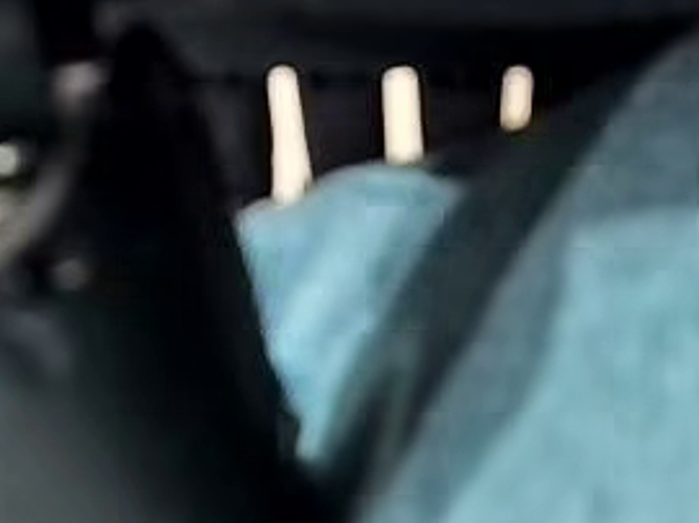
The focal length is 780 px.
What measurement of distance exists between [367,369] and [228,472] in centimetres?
2.0

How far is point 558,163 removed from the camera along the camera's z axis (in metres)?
0.077

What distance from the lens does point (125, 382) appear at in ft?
0.221

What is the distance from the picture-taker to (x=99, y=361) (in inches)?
2.57

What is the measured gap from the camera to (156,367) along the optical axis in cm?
6.8

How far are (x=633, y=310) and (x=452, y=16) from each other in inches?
1.25

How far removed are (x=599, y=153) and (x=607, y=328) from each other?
17mm

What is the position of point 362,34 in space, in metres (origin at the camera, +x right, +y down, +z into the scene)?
(0.001, -0.023, 0.077)

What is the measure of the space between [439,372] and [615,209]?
2.4 centimetres

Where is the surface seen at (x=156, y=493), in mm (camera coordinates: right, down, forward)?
(-17, 21, 73)

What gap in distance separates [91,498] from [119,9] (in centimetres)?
4.2

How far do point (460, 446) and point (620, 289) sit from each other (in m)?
0.022

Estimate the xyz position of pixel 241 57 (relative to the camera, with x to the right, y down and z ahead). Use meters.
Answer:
(-0.012, -0.022, 0.085)

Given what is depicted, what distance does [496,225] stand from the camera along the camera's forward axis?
0.263 ft

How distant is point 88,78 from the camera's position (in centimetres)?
6.3

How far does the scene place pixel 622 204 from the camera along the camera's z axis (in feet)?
0.235

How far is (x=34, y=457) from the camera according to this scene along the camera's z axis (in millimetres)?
68

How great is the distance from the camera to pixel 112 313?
0.212ft
